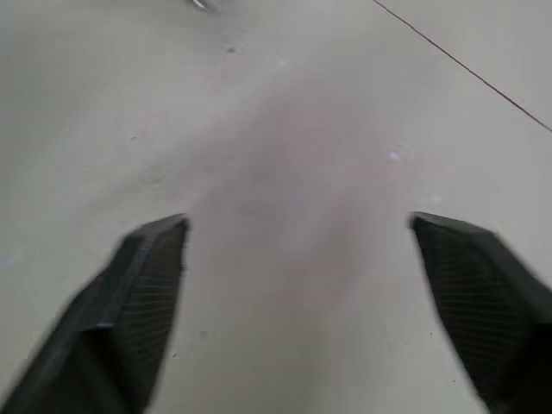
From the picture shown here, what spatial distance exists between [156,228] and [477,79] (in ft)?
0.891

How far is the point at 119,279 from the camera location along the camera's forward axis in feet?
0.208

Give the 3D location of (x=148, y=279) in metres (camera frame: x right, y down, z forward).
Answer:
(-0.025, 0.015, 0.069)

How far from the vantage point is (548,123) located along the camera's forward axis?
0.244 m

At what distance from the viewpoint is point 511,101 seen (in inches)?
9.92

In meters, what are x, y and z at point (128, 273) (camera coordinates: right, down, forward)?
(-0.027, 0.013, 0.064)

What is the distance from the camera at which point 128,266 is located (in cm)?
6.6

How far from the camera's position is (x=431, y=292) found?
0.296ft

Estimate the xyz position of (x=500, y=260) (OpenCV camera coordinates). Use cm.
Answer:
(4.5, 1.1, 6.7)

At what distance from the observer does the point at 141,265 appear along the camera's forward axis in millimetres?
66

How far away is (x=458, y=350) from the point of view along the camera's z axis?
0.078 meters

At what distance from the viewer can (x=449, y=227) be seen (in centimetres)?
8.1

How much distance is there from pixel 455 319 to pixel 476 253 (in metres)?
0.018

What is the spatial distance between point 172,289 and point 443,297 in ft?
0.220

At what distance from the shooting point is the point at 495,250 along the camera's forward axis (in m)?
0.069
